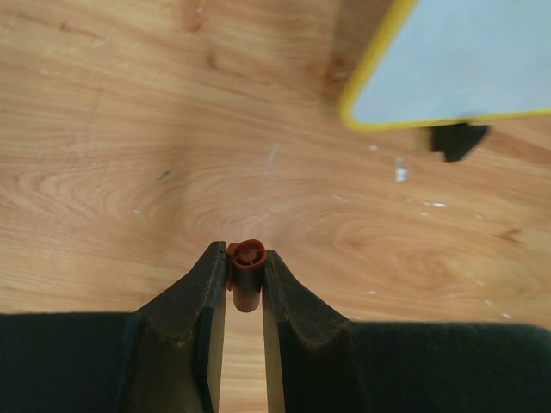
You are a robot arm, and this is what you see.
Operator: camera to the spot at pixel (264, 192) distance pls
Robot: 9.1 inches.
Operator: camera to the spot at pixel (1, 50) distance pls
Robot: 6.8 inches.
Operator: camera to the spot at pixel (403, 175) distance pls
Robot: 10.3 inches.
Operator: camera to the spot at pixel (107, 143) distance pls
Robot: 7.7 inches.
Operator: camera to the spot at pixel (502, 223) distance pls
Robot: 11.7 inches.
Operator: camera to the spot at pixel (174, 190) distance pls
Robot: 8.4 inches.
